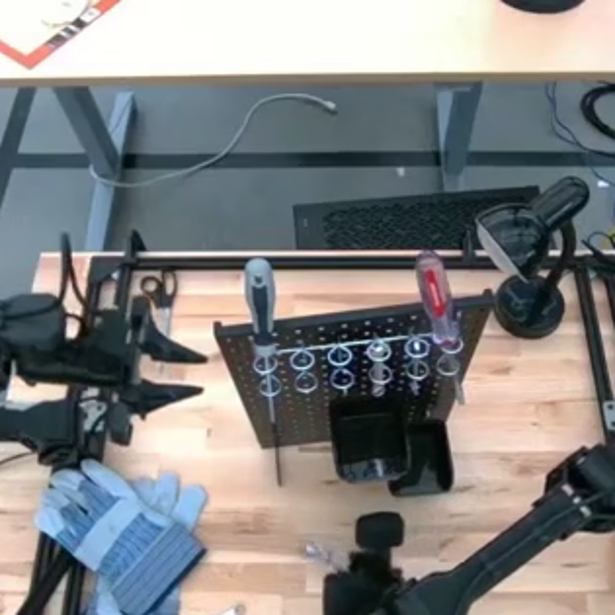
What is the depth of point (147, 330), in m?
0.756
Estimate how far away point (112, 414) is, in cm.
68.3
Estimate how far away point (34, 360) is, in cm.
67.3
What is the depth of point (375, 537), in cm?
80.0
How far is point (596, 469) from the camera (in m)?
0.696
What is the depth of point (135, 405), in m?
0.707
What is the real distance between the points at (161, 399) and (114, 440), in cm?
7.3
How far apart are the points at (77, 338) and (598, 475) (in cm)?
61.5
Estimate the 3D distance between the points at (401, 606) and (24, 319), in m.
0.493
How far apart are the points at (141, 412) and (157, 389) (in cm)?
3.3
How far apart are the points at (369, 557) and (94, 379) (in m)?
0.414
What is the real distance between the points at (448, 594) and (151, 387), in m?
0.400
